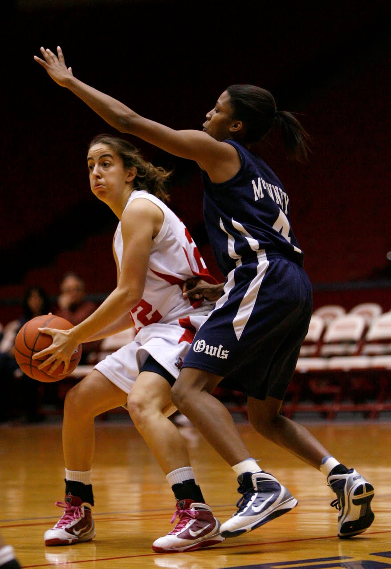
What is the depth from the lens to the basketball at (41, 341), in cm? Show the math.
Edges: (49, 313), (48, 382)
Actual span parallel to the image plane ≈ 25.3 cm
Span in pixels = √((49 − 48)² + (382 − 313)²) = 69 px
Focal length ≈ 1720 px
Depth = focal length × actual span / span in pixels = 1720 × 25.3 / 69 = 630.7 cm
